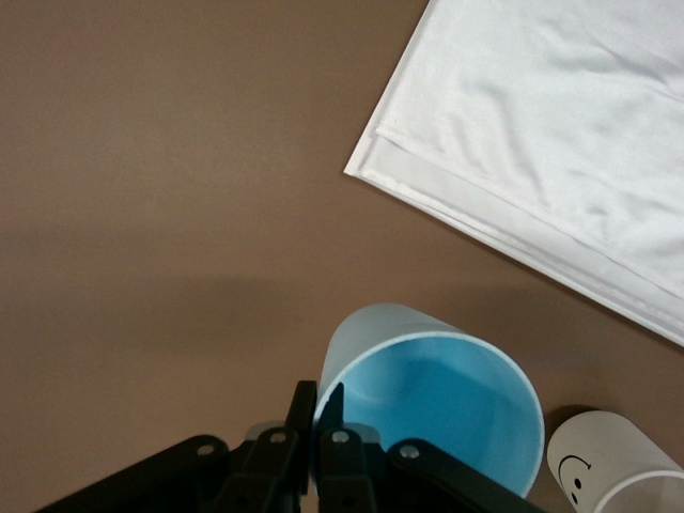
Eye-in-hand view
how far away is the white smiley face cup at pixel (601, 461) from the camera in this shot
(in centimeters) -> 32 cm
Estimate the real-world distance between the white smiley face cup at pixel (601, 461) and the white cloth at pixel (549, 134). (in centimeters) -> 27 cm
